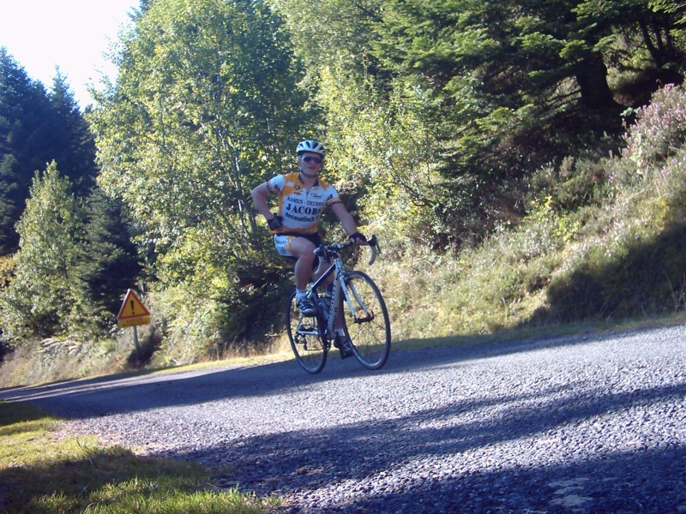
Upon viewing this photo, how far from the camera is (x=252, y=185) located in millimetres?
24250

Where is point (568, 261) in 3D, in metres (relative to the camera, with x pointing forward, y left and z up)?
(13.93, -4.10, -0.09)

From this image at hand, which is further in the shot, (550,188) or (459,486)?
(550,188)

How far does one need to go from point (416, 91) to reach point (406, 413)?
1433 centimetres

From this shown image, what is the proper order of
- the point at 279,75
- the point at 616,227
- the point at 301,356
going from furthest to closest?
the point at 279,75 → the point at 616,227 → the point at 301,356

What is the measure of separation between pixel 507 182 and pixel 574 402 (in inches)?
522

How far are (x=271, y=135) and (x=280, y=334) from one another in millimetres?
6786

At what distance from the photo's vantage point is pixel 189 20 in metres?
24.2

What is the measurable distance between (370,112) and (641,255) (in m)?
9.06

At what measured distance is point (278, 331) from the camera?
24.3 m

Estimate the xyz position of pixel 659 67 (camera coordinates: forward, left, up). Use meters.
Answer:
(17.75, -7.33, 4.39)

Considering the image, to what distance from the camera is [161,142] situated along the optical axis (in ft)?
81.1

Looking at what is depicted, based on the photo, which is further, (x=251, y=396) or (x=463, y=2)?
(x=463, y=2)

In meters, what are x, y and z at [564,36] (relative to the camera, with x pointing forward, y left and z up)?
(16.62, -4.80, 4.78)

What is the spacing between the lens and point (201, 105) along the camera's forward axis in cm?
2436

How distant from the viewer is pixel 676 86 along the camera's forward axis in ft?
50.3

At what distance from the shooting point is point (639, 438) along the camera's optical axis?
3.88 m

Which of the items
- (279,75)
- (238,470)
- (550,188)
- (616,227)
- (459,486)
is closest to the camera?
(459,486)

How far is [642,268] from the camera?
12477mm

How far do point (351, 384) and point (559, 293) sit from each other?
280 inches

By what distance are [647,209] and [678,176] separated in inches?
30.7

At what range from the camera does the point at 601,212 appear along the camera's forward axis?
1462cm

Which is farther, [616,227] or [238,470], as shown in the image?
[616,227]
